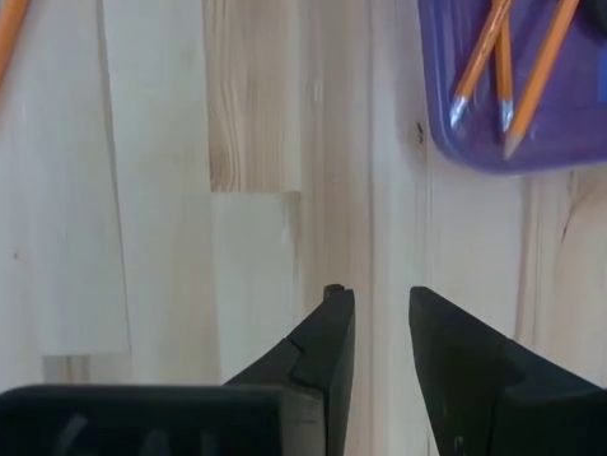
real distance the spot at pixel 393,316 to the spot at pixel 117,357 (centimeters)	14.1
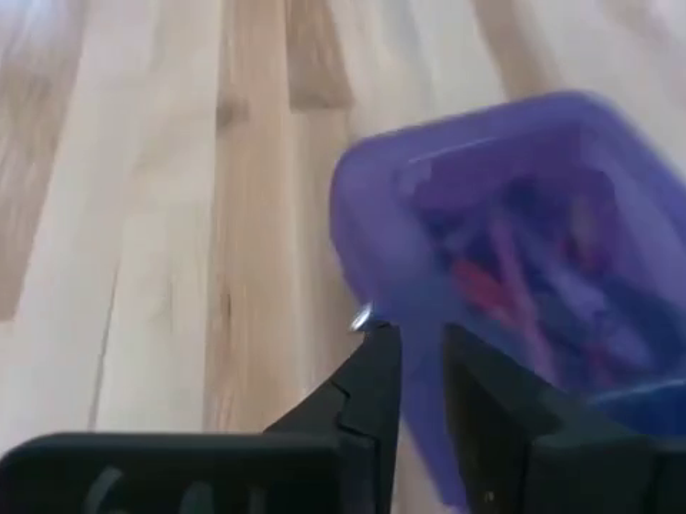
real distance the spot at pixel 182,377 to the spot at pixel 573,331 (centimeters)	16.7
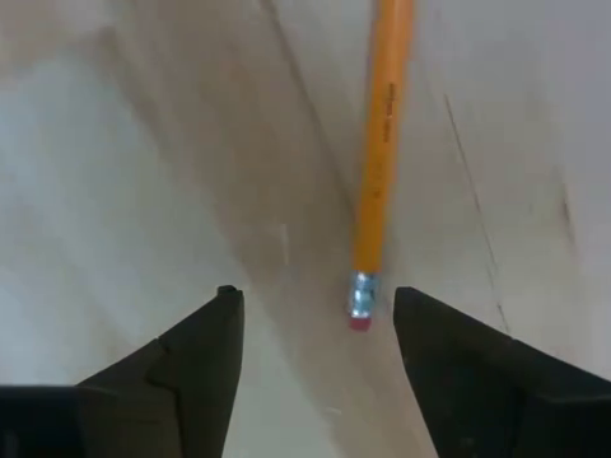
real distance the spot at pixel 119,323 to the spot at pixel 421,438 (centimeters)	10.8
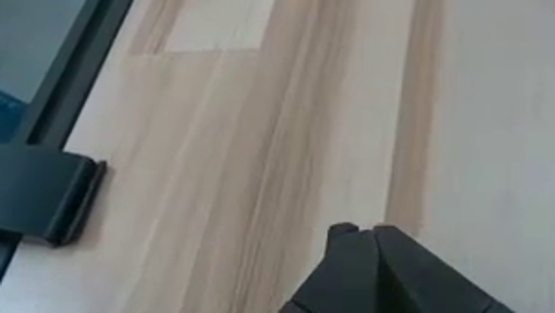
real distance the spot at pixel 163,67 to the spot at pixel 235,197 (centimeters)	5.6
